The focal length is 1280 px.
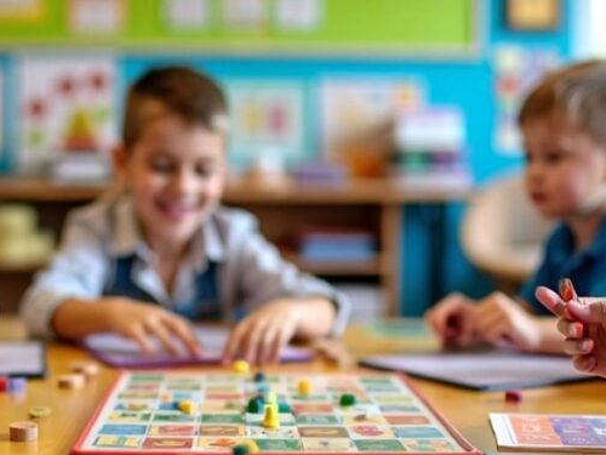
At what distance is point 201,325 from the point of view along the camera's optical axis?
203 centimetres

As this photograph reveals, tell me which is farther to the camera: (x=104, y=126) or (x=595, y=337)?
(x=104, y=126)

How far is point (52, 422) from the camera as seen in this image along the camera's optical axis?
121 cm

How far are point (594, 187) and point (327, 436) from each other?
1046 millimetres

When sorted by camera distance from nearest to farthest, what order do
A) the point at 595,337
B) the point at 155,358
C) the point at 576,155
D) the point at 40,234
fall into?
the point at 595,337, the point at 155,358, the point at 576,155, the point at 40,234

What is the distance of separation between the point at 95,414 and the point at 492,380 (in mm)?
500

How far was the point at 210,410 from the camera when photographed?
49.5 inches

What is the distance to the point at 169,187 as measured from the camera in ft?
6.98

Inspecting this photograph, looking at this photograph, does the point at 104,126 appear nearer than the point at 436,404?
No

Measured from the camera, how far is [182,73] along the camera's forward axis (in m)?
2.22

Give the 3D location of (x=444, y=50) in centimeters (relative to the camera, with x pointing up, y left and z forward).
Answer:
(60, -48, 442)

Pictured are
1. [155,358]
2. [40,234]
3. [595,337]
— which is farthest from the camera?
[40,234]

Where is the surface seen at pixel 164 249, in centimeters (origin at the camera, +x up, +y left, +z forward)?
(-4, 24, 221)

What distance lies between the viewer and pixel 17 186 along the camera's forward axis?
3.96 metres

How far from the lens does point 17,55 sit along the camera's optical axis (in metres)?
4.37

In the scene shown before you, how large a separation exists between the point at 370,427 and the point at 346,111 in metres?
3.30

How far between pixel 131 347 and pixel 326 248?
234cm

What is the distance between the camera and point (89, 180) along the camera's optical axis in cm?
407

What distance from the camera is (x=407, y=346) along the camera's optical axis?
1.86m

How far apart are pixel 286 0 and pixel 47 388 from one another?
3.12 m

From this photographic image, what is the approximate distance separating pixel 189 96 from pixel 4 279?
228 cm

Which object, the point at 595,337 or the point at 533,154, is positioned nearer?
the point at 595,337

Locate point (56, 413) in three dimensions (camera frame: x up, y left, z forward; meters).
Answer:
(-0.19, 0.25, 1.26)
